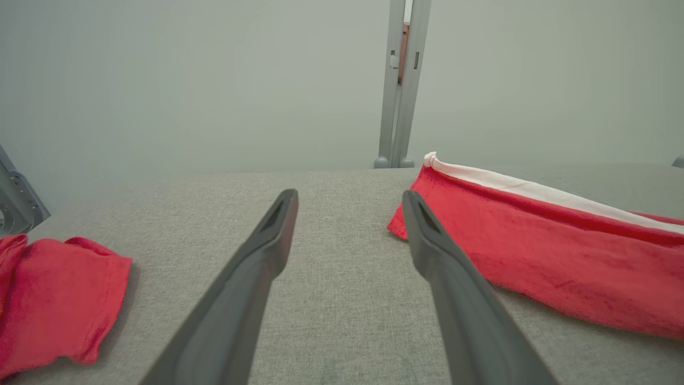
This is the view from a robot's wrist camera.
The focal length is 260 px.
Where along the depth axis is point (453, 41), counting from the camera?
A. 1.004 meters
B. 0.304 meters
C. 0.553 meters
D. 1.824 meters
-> C.
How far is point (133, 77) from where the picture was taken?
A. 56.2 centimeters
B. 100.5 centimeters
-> A.
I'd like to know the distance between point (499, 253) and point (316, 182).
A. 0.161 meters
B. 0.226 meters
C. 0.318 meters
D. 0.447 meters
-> B.
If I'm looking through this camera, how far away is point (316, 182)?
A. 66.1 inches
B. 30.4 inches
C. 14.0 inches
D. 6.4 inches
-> C.
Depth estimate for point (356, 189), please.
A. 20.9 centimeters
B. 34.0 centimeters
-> B.
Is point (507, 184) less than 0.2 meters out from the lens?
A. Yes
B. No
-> B.
